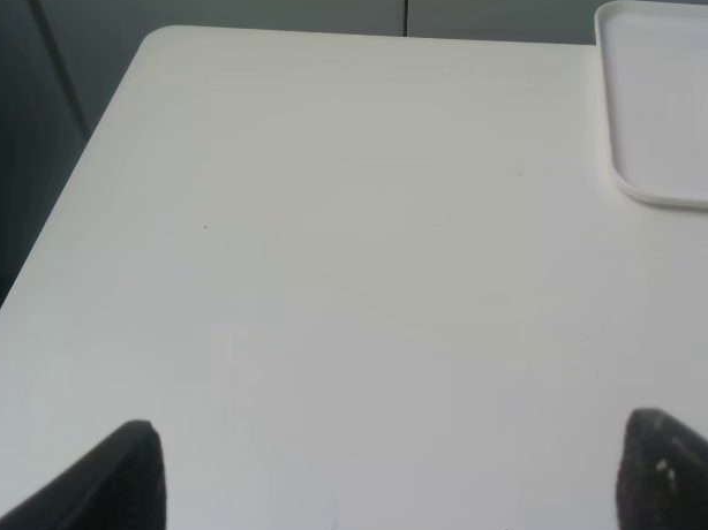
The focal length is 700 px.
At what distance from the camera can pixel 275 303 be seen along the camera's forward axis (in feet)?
1.487

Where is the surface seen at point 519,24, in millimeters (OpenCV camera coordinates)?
(159, -231, 678)

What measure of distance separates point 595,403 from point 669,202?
0.184m

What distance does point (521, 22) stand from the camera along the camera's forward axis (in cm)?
67.6

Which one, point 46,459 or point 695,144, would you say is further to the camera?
point 695,144

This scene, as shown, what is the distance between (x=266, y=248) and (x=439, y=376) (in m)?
0.150

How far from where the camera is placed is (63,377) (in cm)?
41.8

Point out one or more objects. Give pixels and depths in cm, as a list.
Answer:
- tray (664, 120): 57.0 cm

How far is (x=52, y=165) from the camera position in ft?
2.915

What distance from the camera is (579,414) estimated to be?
0.405 meters

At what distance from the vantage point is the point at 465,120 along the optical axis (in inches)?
22.57

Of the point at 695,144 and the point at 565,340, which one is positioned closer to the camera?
the point at 565,340

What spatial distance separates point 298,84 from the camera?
1.972ft

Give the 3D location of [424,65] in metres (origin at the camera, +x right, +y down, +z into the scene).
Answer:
(0.063, -0.176, 0.621)

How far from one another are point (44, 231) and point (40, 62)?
37.1 cm

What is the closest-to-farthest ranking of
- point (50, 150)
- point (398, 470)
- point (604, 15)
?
point (398, 470)
point (604, 15)
point (50, 150)

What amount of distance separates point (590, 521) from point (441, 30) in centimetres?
48.6

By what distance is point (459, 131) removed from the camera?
564mm
